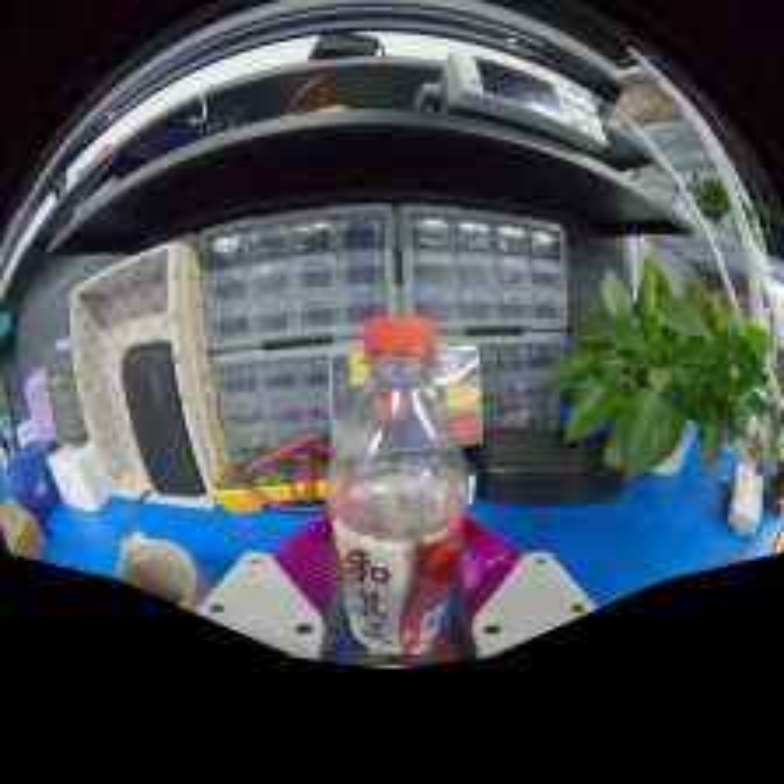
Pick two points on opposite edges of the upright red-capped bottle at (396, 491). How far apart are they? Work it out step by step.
Actual size ≈ 4.8 cm
Edges: (330, 491), (467, 491)
Size in the image = 467 - 330 = 137 px
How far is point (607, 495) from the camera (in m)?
0.30
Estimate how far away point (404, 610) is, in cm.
10.3
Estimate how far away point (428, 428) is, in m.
0.10
